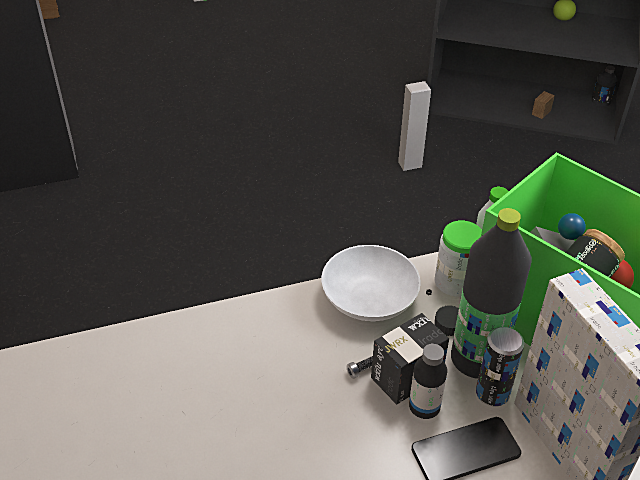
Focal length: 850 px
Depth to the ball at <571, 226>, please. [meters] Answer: ~1.33 m
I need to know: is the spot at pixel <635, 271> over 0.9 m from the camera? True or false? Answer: true
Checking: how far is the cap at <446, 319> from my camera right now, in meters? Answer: ~1.40 m
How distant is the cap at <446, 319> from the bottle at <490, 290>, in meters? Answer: ~0.21 m
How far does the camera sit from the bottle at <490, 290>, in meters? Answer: ~1.20 m
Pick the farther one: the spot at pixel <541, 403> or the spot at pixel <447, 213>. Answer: the spot at pixel <447, 213>
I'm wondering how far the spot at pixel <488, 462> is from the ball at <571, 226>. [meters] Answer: ~0.39 m
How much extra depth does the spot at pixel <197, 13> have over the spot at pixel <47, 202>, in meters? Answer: ~0.87 m
